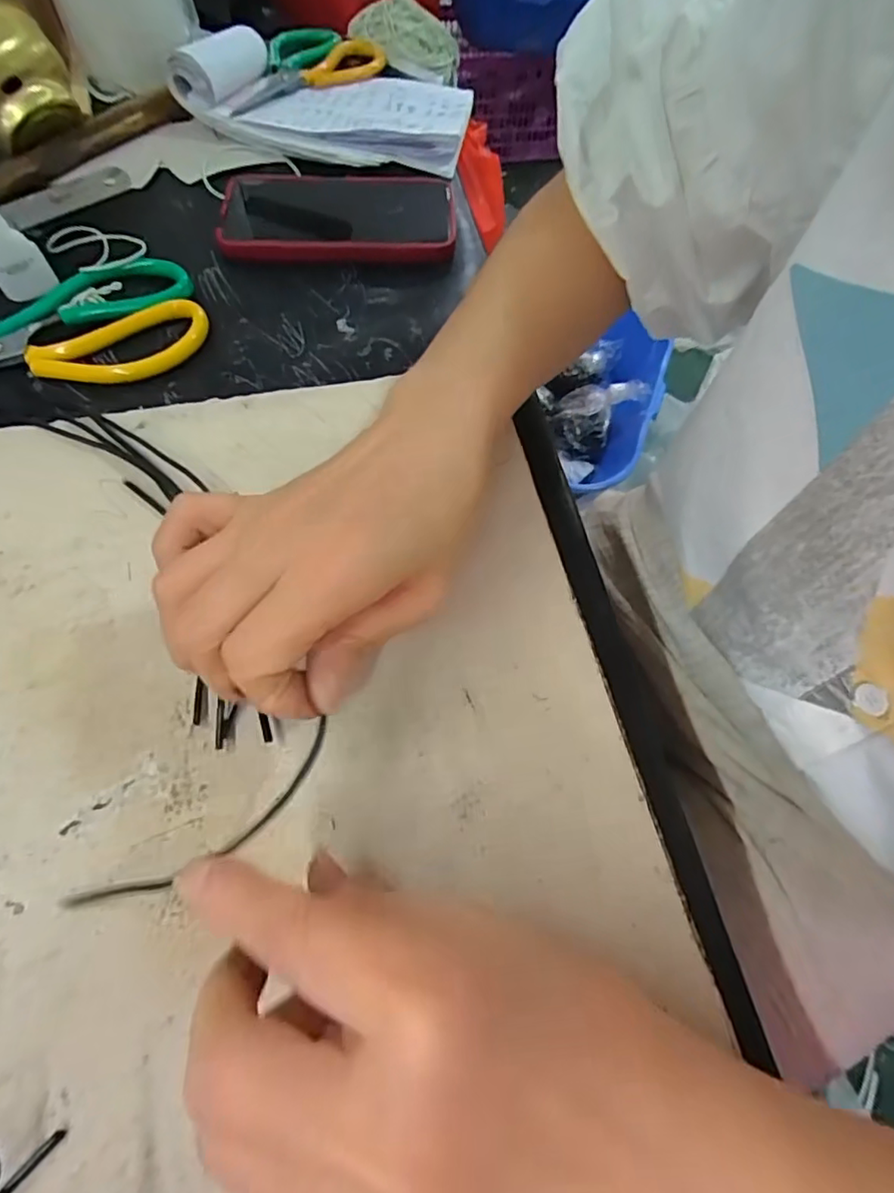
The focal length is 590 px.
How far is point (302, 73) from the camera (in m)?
0.519
